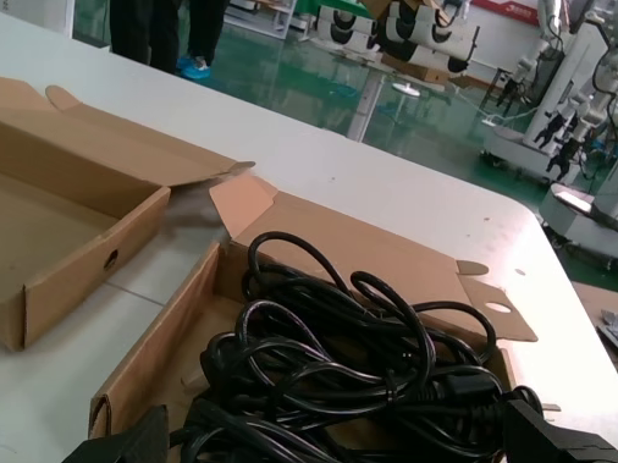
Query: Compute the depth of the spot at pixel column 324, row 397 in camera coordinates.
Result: About 28.9 cm.
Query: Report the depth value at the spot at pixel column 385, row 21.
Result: Maybe 165.0 cm.
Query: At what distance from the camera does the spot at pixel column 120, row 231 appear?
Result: Roughly 37.3 cm from the viewpoint.
